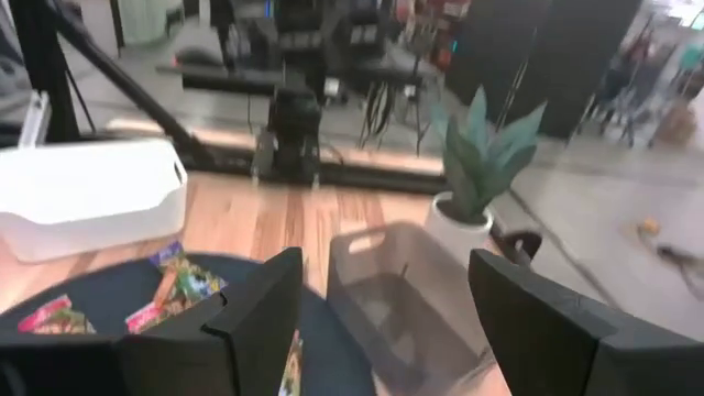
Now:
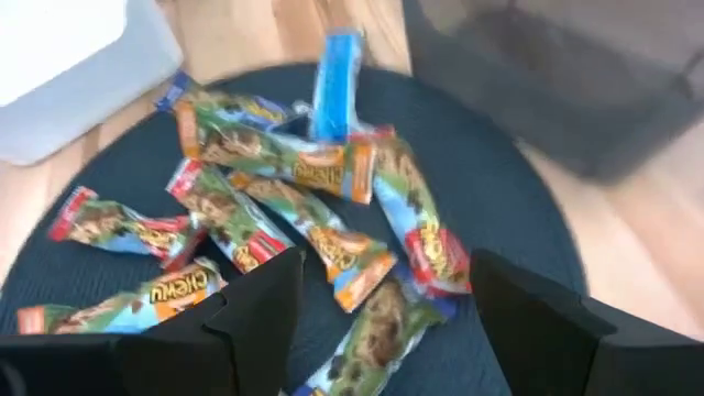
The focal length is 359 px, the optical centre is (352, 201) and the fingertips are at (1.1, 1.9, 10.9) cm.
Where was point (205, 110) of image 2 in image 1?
[182, 275]
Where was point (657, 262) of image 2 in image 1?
out of view
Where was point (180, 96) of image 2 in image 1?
[169, 257]
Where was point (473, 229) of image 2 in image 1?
out of view
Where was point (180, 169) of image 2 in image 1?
[144, 308]
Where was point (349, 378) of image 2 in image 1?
out of view
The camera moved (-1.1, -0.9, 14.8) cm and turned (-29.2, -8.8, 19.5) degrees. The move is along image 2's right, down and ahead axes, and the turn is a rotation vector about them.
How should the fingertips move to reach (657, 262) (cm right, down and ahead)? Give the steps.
In image 1: out of view, so can't triangulate
Estimated depth ≈ 20.0 cm
Right of the camera ≈ 17.2 cm
Down from the camera ≈ 3.4 cm
Offset = (right, down, depth) - fingertips = (17.2, 3.4, 20.0) - (1.1, 1.9, 10.9) = (16.1, 1.5, 9.1) cm
If I closed now, would that point be between the fingertips? no
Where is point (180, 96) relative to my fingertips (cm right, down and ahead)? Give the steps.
In image 1: (169, 257)
Lens distortion: small
Corrected for the turn = (169, 257) rotated by (29.2, 8.8, -19.5) degrees = (229, 122)
Shift in x = 229 - 180 = 49 px
Pixels from centre = 229 - 352 = -123 px
Depth = (focal length * move right - pixels from centre * move ahead) / shift = (359 * (-1.1) - (-123) * 14.8) / 49 = (-394.9 - (-1820.4)) / 49 = 1425.5 / 49 = 29.1 cm
Right of the camera ≈ -14.0 cm
Down from the camera ≈ -8.6 cm
Offset = (right, down, depth) - fingertips = (-14.0, -8.6, 29.1) - (1.1, 1.9, 10.9) = (-15.1, -10.5, 18.2) cm
If I closed now, would that point be between the fingertips? no
